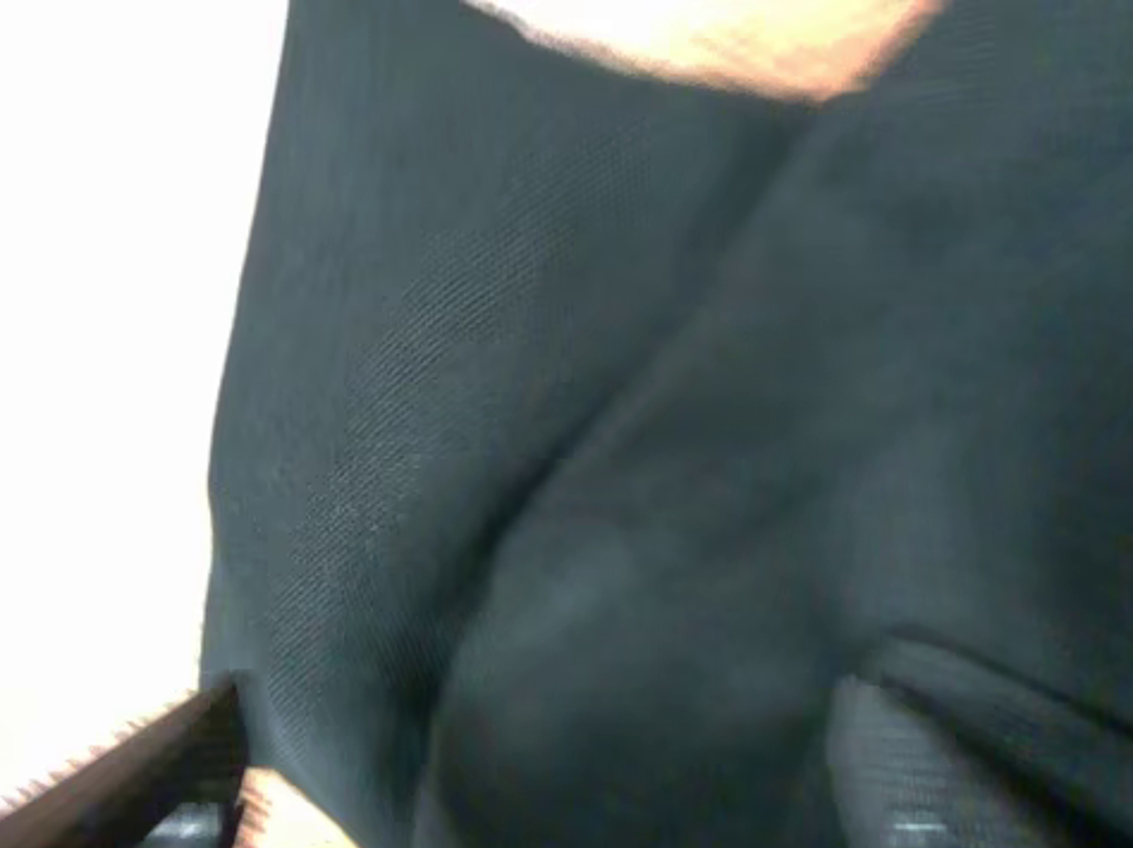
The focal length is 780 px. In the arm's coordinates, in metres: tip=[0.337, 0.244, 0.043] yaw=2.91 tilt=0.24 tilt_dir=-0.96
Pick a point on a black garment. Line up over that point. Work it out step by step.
Black garment: pixel (742, 385)
Spot straight below the gripper: (603, 590)
Offset right in the image: about 0.020 m
Offset up in the image: about 0.034 m
Image right, in the arm's axes = (cos(yaw), sin(yaw)) = (cos(2.91), sin(2.91)) = (-0.973, 0.230)
Image up, in the arm's axes = (-sin(yaw), cos(yaw)) = (-0.230, -0.973)
Move = offset right * image right + offset up * image up = 0.020 * (-0.973, 0.230) + 0.034 * (-0.230, -0.973) = (-0.027, -0.028) m
Target = tip + move = (0.337, 0.244) + (-0.027, -0.028) = (0.310, 0.216) m
Length of the move = sqrt((-0.027)^2 + (-0.028)^2) = 0.039 m
Lined up to begin with (within 0.02 m)? 0.039 >= 0.02, so no
